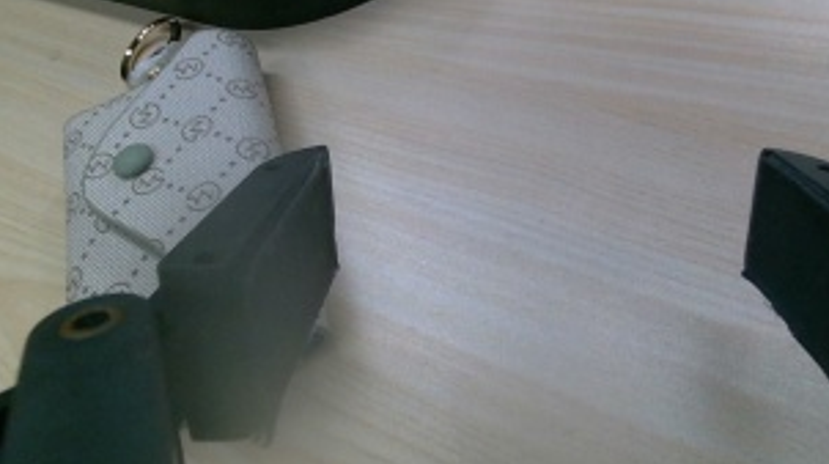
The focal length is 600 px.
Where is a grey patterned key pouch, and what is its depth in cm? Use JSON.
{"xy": [163, 149], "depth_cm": 15.8}
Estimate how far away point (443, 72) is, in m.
0.189
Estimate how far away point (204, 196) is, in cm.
14.7
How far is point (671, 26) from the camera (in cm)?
18.0
